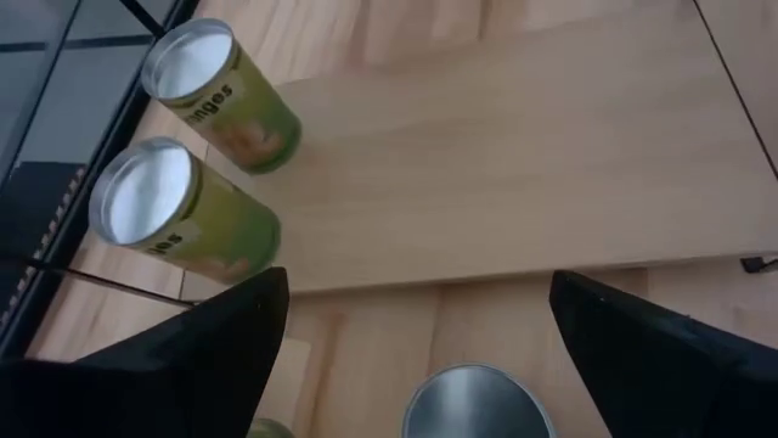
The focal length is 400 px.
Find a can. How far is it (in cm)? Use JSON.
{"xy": [201, 74], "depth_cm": 25.0}
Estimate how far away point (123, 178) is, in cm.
23.4
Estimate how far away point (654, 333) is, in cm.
7.1
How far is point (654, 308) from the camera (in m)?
0.081
